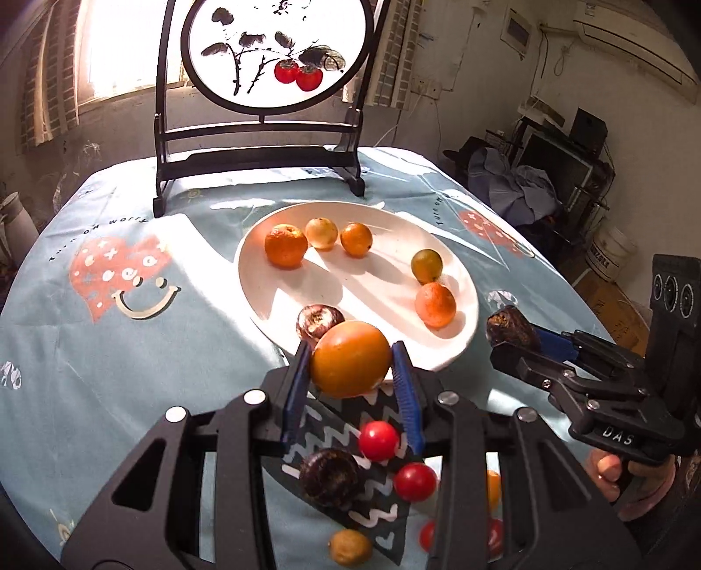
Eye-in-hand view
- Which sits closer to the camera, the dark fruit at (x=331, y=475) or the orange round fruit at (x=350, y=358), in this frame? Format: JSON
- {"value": "orange round fruit"}
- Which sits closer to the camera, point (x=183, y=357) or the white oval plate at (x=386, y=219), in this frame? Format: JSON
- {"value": "point (x=183, y=357)"}
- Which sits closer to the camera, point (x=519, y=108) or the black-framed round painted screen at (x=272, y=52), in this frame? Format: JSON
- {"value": "black-framed round painted screen at (x=272, y=52)"}
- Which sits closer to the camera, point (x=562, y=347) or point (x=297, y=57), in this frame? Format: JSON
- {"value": "point (x=562, y=347)"}
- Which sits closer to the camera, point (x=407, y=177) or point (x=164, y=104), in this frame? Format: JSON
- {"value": "point (x=164, y=104)"}
